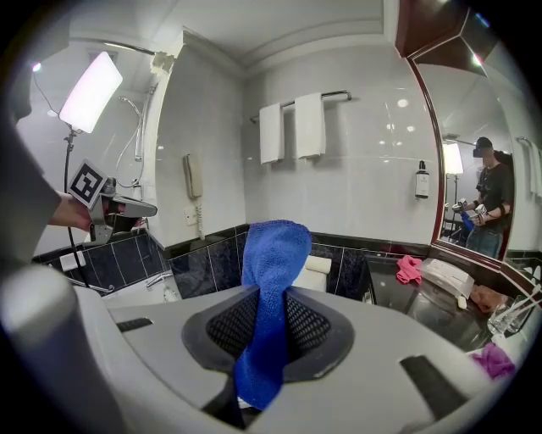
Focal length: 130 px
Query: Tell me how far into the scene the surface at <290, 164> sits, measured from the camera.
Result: approximately 70.0 centimeters
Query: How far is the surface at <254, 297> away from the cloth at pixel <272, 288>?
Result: approximately 1.6 centimeters
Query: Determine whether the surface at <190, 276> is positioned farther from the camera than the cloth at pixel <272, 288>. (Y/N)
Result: Y
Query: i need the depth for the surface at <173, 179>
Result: approximately 49.3 centimeters
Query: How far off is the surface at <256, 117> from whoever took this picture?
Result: approximately 69.8 centimeters
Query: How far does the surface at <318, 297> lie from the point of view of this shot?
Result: approximately 8.1 centimeters
